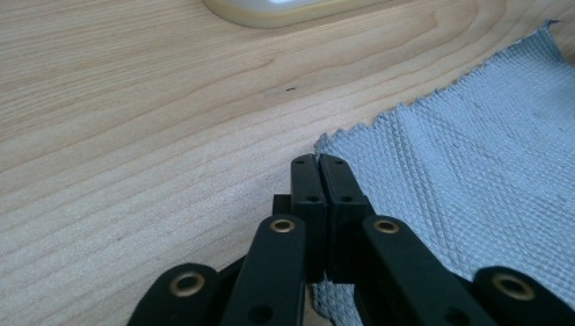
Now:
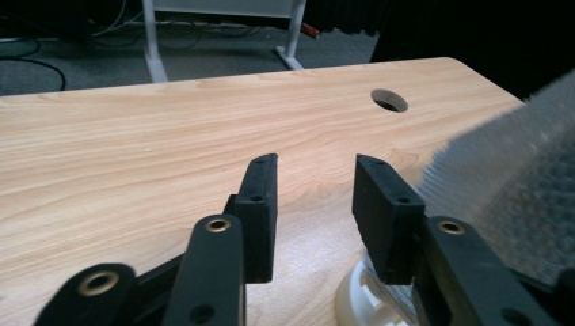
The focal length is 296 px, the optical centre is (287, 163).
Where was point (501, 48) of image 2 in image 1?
out of view
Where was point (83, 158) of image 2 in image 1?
out of view
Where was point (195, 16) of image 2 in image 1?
out of view
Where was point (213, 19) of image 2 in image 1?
out of view
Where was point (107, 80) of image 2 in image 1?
out of view
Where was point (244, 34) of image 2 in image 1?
out of view
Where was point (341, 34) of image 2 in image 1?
out of view
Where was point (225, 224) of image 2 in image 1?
on the gripper
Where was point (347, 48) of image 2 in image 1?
out of view
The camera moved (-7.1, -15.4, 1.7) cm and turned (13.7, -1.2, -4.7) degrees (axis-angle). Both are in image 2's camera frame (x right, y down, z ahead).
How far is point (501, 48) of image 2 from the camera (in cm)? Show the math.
In image 1: out of view, so can't triangulate
Depth ≈ 105.7 cm
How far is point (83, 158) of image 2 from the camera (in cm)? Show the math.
In image 1: out of view, so can't triangulate
Depth ≈ 21.7 cm
